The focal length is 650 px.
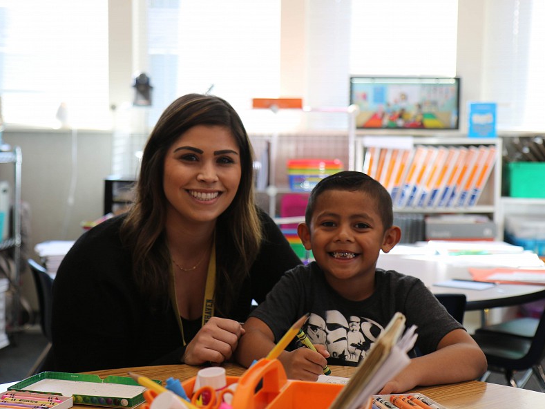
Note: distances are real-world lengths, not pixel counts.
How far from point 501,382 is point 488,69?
2050 mm

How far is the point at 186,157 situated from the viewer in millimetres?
1558

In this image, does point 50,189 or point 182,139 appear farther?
point 50,189

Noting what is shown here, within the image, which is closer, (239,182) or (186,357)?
(186,357)

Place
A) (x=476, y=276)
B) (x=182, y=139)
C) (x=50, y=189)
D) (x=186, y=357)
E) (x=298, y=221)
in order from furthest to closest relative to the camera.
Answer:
1. (x=50, y=189)
2. (x=298, y=221)
3. (x=476, y=276)
4. (x=182, y=139)
5. (x=186, y=357)

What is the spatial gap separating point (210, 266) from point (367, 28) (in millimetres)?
3120

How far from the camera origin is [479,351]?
1176mm

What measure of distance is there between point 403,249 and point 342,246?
1.70 meters

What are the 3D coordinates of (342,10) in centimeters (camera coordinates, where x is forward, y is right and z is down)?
(435, 47, -129)

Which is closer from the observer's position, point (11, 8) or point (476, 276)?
point (476, 276)

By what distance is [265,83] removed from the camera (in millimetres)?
4434

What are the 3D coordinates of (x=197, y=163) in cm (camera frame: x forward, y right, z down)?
(156, -18, -10)

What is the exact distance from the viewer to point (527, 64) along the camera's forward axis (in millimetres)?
4279

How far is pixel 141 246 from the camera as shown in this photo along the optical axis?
5.12ft

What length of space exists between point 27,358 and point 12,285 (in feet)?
2.05

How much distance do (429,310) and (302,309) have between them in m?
0.28

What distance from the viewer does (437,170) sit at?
390 cm

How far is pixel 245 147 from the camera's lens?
1.66 m

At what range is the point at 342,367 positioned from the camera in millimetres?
1208

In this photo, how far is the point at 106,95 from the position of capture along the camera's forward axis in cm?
449

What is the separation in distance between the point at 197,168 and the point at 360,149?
8.37 ft

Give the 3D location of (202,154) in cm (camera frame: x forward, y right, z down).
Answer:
(156, -17, -12)

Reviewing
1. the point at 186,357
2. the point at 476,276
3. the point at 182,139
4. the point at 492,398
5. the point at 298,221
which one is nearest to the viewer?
the point at 492,398
